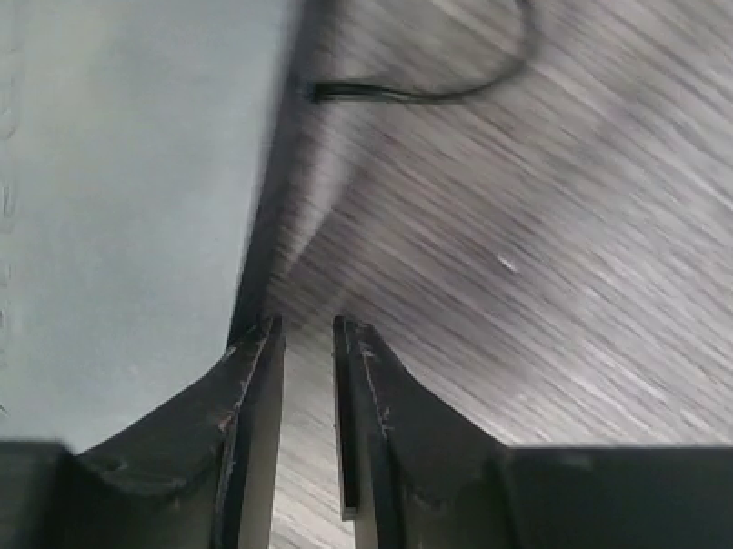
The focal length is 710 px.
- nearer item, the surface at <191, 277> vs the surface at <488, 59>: surface at <488, 59>
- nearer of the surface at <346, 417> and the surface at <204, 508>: surface at <204, 508>
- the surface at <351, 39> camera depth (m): 0.128
